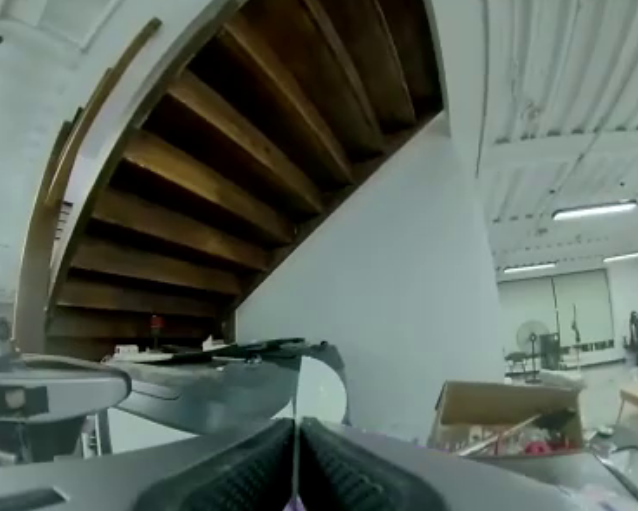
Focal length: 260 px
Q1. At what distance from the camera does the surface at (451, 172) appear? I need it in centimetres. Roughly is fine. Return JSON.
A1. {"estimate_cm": 157}

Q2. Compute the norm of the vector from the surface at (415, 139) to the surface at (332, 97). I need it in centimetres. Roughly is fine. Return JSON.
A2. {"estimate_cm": 73}

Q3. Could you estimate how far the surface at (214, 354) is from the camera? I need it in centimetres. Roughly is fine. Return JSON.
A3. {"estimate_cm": 60}

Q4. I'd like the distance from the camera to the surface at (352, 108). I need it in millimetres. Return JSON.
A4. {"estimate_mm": 1280}

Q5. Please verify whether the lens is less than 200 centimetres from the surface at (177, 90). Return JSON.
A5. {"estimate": true}

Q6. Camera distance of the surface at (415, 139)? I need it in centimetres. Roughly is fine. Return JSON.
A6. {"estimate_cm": 166}

